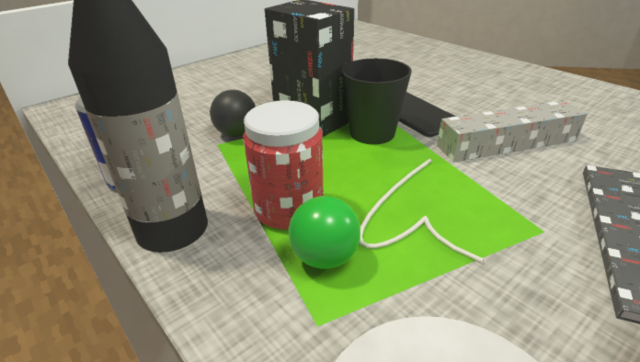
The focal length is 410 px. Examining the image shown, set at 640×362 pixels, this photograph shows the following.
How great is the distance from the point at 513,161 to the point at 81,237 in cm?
84.8

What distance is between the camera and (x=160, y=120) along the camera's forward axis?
34.4cm

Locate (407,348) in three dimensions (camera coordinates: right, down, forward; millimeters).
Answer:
(66, 126, 308)

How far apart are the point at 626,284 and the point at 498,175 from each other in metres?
0.187

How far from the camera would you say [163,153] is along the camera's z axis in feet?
1.174

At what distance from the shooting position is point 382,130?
562 mm

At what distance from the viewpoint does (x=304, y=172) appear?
1.295 ft

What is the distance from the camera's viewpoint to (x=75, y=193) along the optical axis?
1.646ft

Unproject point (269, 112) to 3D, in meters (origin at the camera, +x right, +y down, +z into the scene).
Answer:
(-0.048, -0.066, 0.402)

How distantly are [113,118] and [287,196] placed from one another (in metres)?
0.165

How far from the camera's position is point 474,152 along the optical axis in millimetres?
537

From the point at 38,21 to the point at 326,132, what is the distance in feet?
1.686

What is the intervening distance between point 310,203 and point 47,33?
2.009 feet

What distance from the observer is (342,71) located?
1.799 ft

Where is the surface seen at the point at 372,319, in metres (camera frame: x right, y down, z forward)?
(0.044, 0.115, 0.343)

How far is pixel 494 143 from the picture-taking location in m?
0.537

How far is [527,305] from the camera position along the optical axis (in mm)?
351
